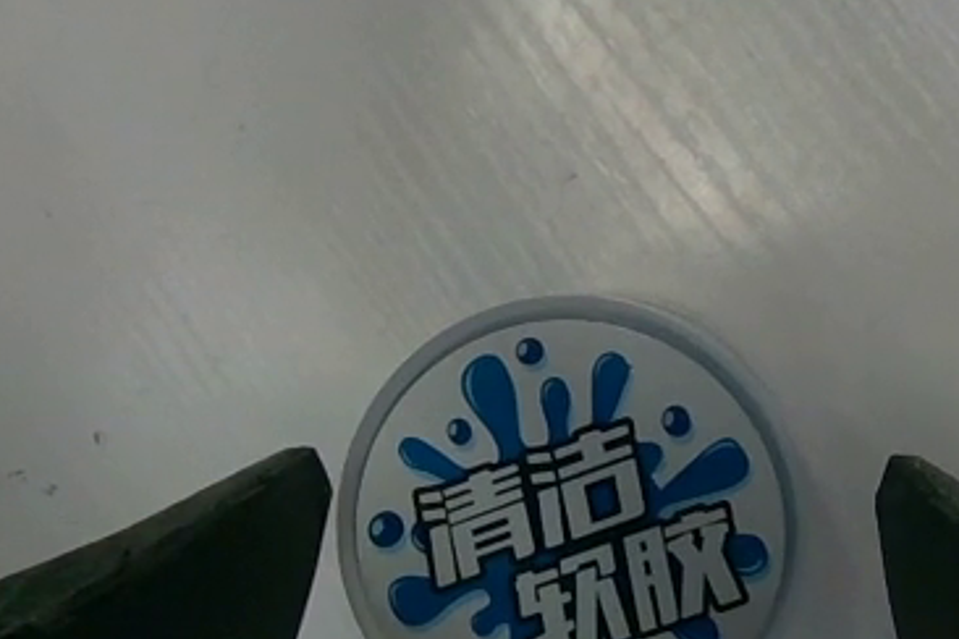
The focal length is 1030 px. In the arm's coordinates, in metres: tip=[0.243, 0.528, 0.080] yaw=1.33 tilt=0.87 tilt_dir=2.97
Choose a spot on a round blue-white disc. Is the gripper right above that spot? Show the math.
Round blue-white disc: at (556, 525)
Spot straight below the gripper: (595, 478)
Error right in the image ≈ -0.004 m
Error up in the image ≈ -0.005 m
Image right, in the arm's axes = (cos(yaw), sin(yaw)) = (cos(1.33), sin(1.33)) = (0.238, 0.971)
Image up, in the arm's axes = (-sin(yaw), cos(yaw)) = (-0.971, 0.238)
Move = error right · image right + error up · image up = -0.004 · (0.238, 0.971) + (-0.005) · (-0.971, 0.238) = (0.004, -0.005) m
New position = tip + move = (0.243, 0.528) + (0.004, -0.005) = (0.247, 0.523) m
Distance to move = √(0.004² + (-0.005)²) = 0.006 m
Lined up (within 0.02 m)? 0.006 < 0.02, so yes
